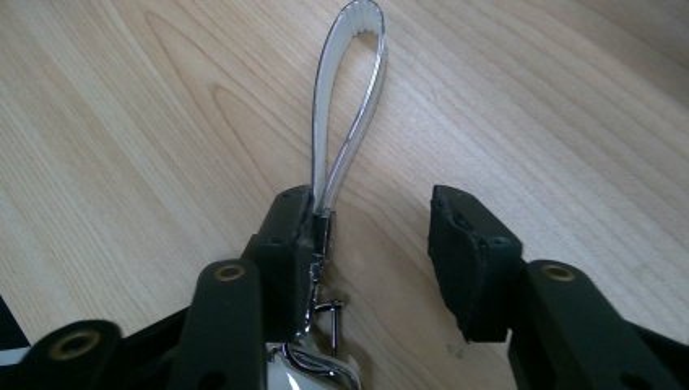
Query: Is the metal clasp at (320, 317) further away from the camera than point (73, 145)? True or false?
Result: false
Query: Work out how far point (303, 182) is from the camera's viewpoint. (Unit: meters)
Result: It's roughly 0.132 m from the lens.
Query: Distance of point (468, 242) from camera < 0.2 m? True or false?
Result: true
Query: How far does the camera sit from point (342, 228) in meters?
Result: Looks like 0.128 m.
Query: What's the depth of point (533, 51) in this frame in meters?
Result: Point (533, 51) sits about 0.124 m away.
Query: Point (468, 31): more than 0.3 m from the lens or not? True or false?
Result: false
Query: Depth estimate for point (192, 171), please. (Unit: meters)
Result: Looks like 0.140 m.
